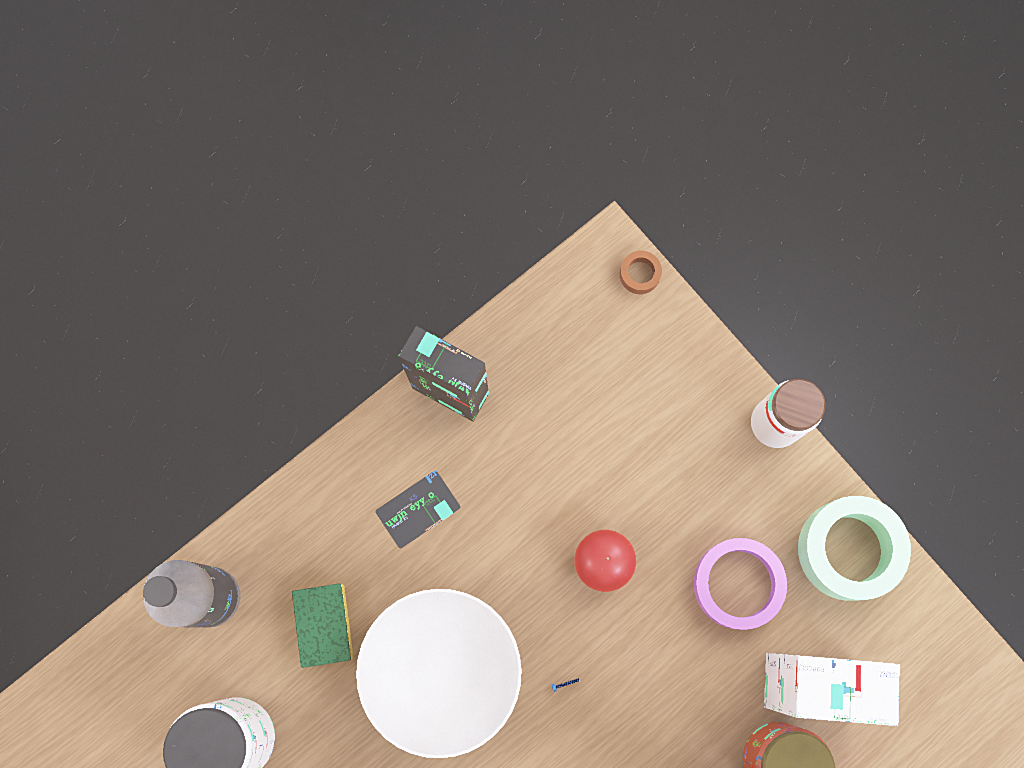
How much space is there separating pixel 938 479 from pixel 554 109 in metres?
1.05

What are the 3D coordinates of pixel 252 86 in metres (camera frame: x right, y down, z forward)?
(-0.531, -0.608, 2.579)

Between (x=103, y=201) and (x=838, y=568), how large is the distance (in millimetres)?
1714

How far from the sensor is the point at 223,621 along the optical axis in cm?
142.6

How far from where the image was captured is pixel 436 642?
1434mm

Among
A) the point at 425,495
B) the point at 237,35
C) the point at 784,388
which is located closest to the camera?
the point at 784,388

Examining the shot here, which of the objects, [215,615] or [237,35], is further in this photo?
[237,35]

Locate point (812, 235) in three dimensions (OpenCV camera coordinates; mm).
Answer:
(598, -296, 2511)

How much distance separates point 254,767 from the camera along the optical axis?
1.34m

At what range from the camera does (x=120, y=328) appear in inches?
97.75

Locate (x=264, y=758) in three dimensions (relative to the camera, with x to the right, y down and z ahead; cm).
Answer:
(-27.0, 40.9, 137.6)

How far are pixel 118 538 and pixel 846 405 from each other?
142.2cm

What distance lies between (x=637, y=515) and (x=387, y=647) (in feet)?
1.06

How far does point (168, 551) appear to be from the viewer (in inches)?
94.44

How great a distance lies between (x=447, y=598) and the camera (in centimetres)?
140.6

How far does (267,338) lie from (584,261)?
1.11m

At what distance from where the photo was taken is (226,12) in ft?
8.56

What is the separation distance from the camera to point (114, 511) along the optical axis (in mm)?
2414

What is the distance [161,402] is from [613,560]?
4.382ft

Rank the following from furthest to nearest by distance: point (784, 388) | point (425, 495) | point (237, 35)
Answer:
point (237, 35), point (425, 495), point (784, 388)

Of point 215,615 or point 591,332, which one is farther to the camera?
point 591,332

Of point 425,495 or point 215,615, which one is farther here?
point 425,495

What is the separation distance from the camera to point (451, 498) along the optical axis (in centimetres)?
146.9
